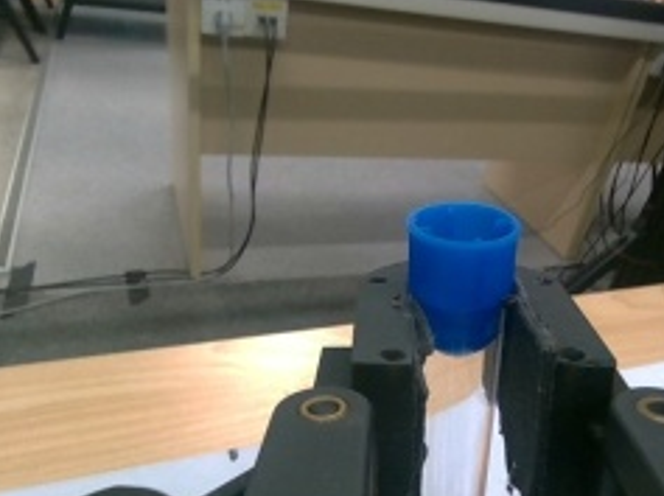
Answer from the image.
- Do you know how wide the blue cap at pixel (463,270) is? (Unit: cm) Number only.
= 1.7
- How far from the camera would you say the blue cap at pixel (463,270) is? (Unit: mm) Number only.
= 94
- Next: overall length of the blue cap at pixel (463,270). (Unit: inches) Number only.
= 1.1
